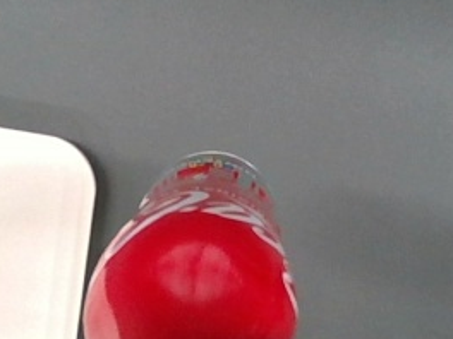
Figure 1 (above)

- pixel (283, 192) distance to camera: 444 mm
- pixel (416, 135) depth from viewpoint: 436 mm
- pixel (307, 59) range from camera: 428 mm
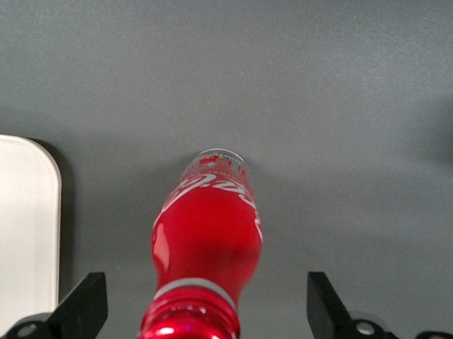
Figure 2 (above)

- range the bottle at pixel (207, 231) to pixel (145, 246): 168 mm
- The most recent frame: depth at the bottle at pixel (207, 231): 131 mm
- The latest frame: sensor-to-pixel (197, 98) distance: 256 mm
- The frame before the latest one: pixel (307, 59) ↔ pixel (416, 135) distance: 88 mm
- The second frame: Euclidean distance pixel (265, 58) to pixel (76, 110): 148 mm
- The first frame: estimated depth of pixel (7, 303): 460 mm
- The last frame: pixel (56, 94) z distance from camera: 255 mm
